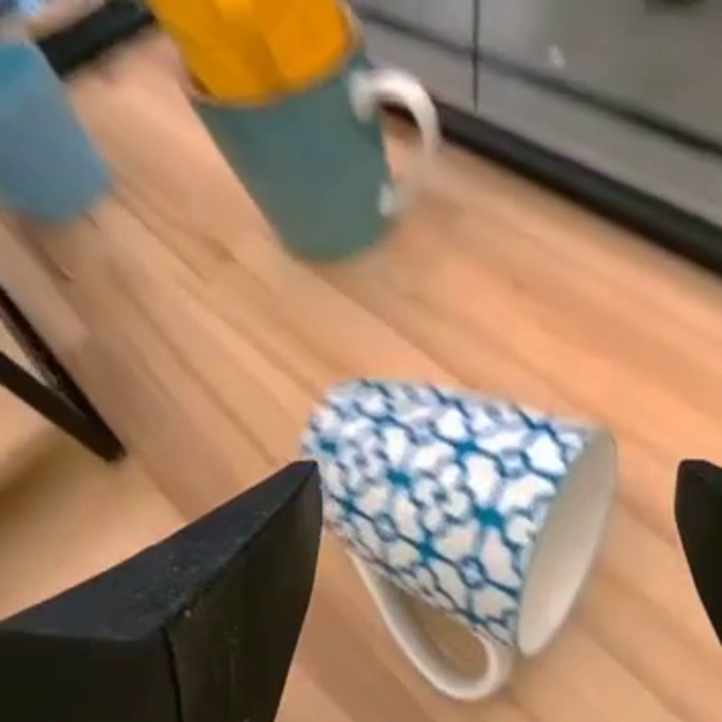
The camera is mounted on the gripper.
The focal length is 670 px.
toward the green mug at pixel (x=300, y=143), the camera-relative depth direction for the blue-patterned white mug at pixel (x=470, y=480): farther
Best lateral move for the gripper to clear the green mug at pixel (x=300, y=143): right.
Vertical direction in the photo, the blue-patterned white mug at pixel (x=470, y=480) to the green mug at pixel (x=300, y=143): up.
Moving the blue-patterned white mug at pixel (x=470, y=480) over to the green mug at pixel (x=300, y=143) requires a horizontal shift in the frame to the left.
